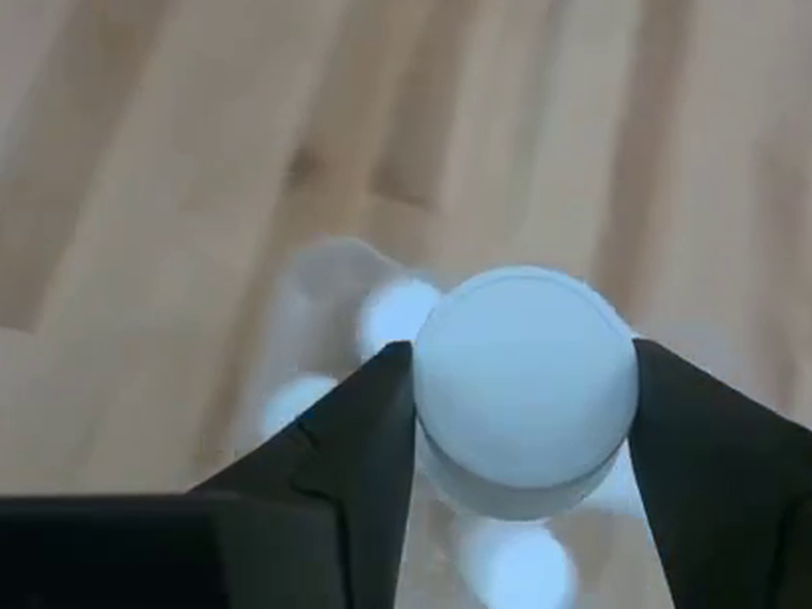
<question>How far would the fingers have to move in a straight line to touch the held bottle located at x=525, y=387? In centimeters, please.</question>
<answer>The Euclidean distance from the gripper fingertips to the held bottle located at x=525, y=387 is 1.4 centimeters.</answer>
